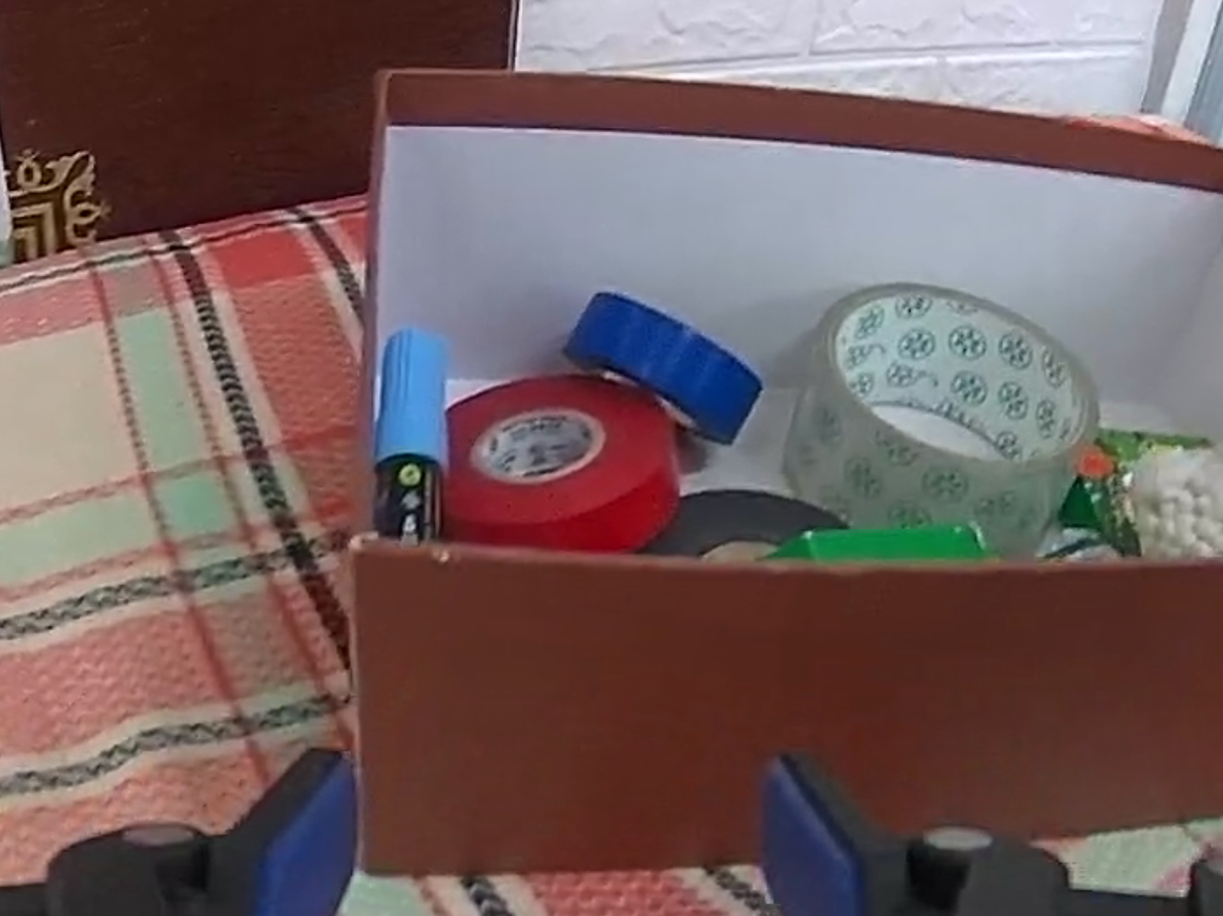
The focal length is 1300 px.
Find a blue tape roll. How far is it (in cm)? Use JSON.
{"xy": [620, 337], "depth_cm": 34.5}
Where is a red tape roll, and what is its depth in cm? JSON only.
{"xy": [562, 464], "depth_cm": 33.0}
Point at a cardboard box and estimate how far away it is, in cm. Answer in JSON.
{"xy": [543, 706], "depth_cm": 22.8}
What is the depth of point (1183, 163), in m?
0.363
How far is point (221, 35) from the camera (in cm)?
42.8
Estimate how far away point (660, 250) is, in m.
0.367
